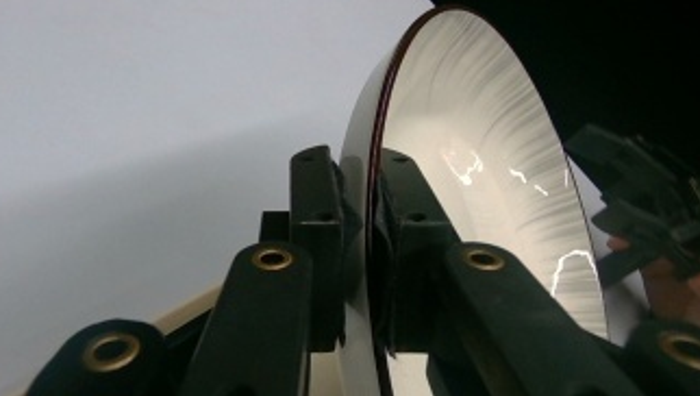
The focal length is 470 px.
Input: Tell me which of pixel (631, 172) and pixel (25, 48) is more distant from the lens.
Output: Looks like pixel (631, 172).
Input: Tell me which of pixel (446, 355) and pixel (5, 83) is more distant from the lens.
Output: Looks like pixel (5, 83).
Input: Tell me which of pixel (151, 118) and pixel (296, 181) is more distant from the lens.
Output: Looks like pixel (151, 118).
